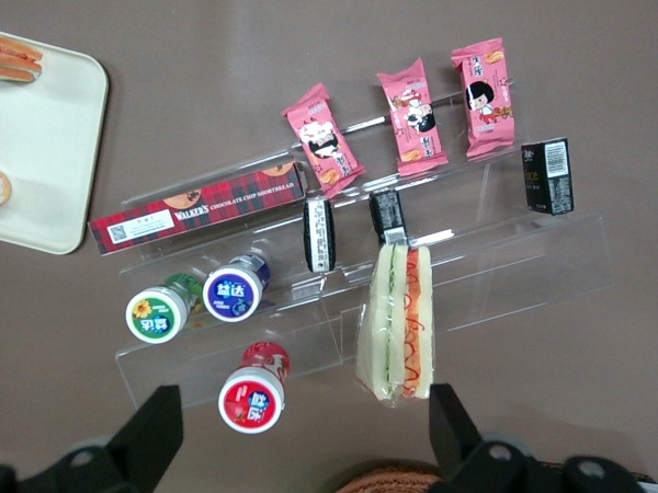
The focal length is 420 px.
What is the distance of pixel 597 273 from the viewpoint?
56.7 cm

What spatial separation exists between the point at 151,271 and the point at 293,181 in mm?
267

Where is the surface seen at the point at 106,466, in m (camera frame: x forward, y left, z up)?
(0.098, 0.051, -0.051)

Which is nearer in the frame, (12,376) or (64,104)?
(64,104)

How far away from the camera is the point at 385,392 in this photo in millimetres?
333

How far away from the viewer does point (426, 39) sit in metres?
0.53

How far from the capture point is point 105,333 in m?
0.61

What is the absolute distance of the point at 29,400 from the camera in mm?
626

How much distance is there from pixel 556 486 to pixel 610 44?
2.007 feet

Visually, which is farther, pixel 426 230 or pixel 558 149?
pixel 426 230

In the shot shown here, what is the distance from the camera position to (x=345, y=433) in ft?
2.03

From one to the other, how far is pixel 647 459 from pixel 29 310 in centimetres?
92.0

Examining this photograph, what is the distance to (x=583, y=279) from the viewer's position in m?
0.57

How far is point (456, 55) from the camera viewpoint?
18.62 inches

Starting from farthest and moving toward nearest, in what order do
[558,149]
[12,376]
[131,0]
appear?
1. [12,376]
2. [131,0]
3. [558,149]

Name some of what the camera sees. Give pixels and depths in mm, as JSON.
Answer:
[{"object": "red-and-yellow sandwich", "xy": [397, 321], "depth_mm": 365}, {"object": "tray", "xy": [42, 156], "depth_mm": 567}]

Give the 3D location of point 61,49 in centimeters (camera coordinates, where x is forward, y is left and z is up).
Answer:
(53.9, 34.1, 25.2)

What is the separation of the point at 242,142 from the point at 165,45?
6.20 inches
